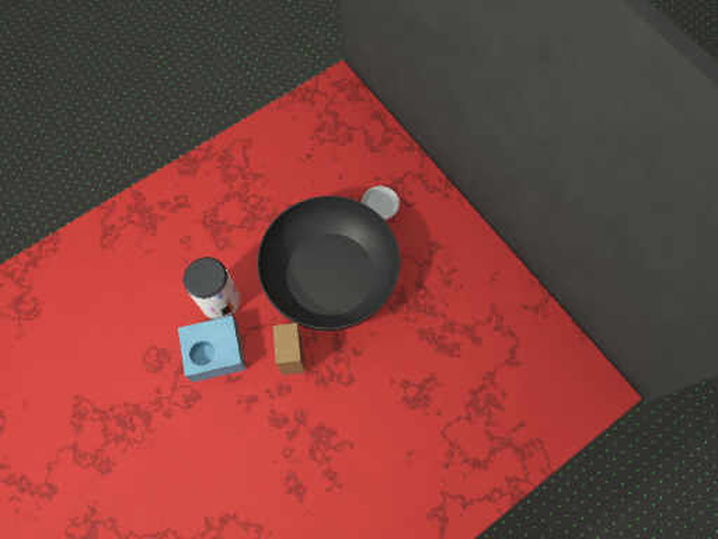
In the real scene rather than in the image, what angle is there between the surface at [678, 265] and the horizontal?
90 degrees
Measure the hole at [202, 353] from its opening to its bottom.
2.6 centimetres
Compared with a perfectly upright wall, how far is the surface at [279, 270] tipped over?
53 degrees
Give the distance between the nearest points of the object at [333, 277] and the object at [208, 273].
4.1 centimetres
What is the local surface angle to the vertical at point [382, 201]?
89 degrees
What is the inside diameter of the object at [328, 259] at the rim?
22.3 centimetres
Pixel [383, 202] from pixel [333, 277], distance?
16.5 centimetres
